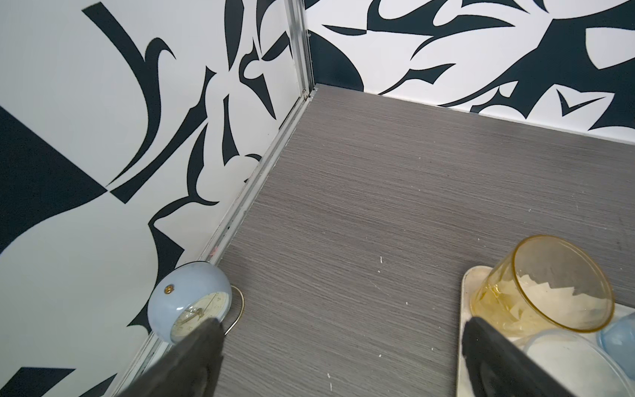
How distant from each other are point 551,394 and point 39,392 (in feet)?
1.469

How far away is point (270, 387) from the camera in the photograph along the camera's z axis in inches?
12.38

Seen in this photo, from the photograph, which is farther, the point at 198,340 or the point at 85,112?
the point at 85,112

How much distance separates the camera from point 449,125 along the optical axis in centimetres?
51.9

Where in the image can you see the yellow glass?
(536, 286)

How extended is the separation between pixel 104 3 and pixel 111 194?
0.596ft

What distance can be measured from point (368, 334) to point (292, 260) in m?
0.147

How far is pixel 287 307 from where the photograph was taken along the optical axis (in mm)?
360

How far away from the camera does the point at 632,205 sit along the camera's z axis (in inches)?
15.10

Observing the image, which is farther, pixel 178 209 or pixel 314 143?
pixel 314 143

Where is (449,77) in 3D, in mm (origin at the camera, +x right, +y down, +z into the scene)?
(282, -241, 506)

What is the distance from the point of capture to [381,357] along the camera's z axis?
0.316 m

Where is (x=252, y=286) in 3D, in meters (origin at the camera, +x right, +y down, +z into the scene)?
(-0.094, 0.121, 0.381)

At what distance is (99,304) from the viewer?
0.329 meters

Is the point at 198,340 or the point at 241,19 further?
the point at 241,19

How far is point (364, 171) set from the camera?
18.68 inches

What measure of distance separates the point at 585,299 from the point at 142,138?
1.653 feet

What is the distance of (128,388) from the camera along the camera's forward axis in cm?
6.3
